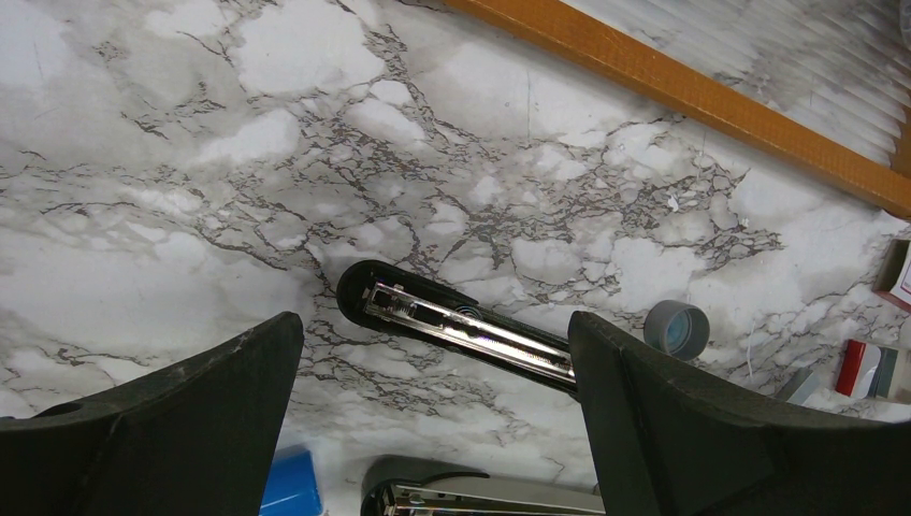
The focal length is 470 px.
the silver channel at (504, 344) L-R distance from jaws: right by 1.1 in
fingertips to the silver channel at (504, 344) along approach axis: 0.9 in
